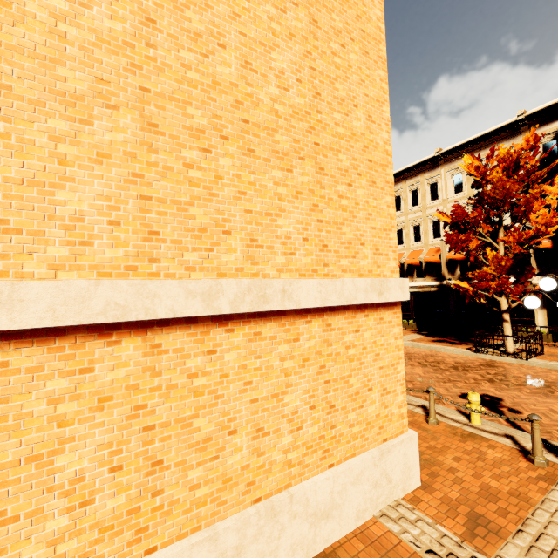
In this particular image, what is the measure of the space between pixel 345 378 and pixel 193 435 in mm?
2246

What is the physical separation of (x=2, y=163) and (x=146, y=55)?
179 centimetres

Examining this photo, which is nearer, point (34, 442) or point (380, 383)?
point (34, 442)

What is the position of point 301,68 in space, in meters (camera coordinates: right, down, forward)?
(0.32, -3.07, 4.06)

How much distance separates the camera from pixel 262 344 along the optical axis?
3465 millimetres

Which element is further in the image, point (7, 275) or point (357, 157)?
point (357, 157)

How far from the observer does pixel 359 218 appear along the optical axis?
14.8ft

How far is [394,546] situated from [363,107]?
6.49 m

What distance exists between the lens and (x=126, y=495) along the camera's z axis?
2.62 m

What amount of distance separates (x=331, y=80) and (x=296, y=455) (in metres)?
5.49

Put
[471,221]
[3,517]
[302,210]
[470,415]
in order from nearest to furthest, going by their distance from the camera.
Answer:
[3,517] → [302,210] → [470,415] → [471,221]

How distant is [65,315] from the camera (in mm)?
2385

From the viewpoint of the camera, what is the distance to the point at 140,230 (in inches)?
111

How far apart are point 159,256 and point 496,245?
15904 millimetres

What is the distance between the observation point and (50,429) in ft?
7.76

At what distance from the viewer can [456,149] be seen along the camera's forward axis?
2005 centimetres

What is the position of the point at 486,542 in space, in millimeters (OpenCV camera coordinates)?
(2706, 3447, 3646)

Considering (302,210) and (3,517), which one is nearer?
(3,517)

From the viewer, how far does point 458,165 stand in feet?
66.6

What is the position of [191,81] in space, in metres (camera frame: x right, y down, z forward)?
(-1.00, -2.26, 3.19)

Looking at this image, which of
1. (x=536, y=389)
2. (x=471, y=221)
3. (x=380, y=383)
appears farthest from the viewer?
(x=471, y=221)

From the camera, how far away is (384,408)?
454cm

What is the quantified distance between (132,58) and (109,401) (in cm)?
343
